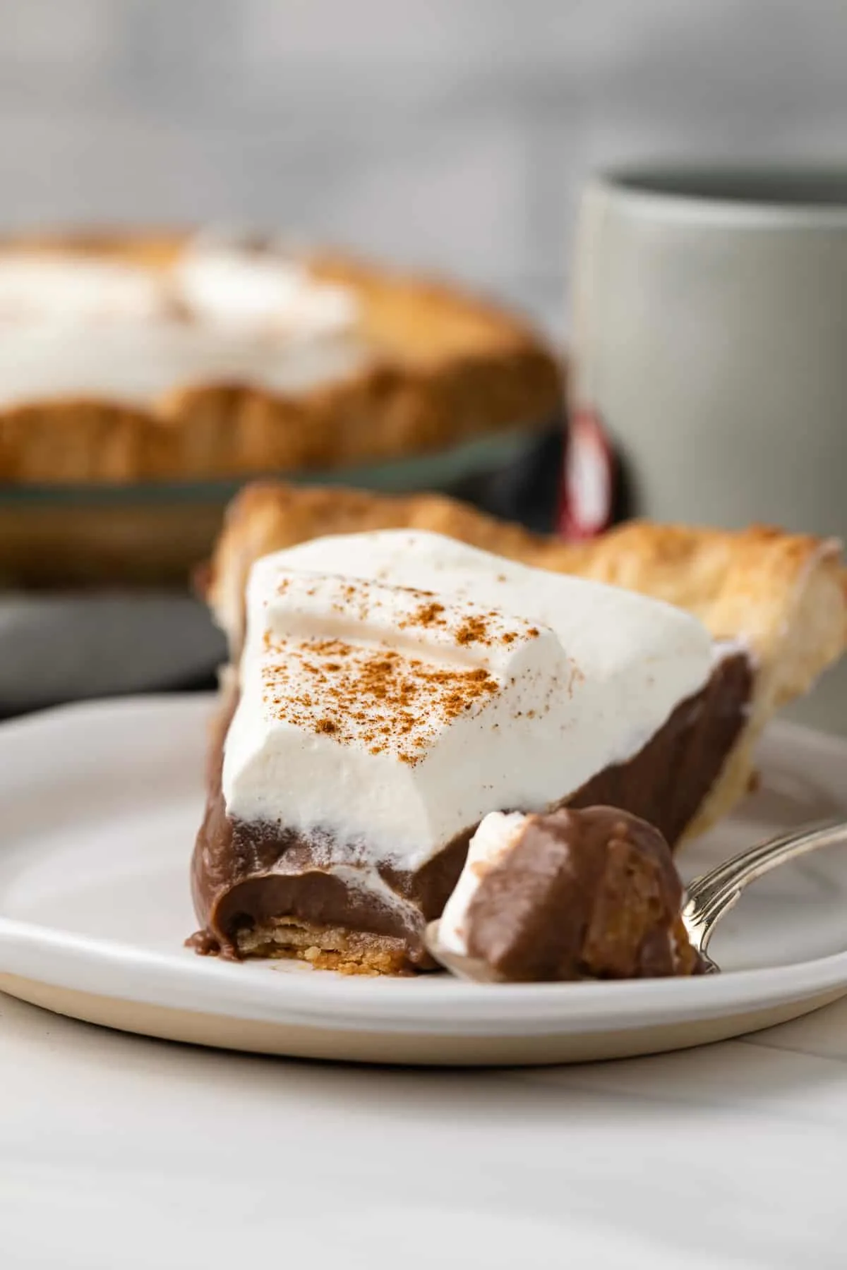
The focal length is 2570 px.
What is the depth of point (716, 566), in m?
0.474
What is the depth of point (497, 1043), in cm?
35.9
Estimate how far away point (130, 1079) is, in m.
0.367
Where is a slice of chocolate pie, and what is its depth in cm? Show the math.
Position in the image: (435, 736)
Edges: (202, 827), (705, 629)
Size in pixels = √((705 − 202)² + (827 − 629)²) = 541 px
Actual size ≈ 8.5 cm
Distance from the camera = focal length × actual size / size in pixels = 2570 × 8.5 / 541 = 40.4 cm
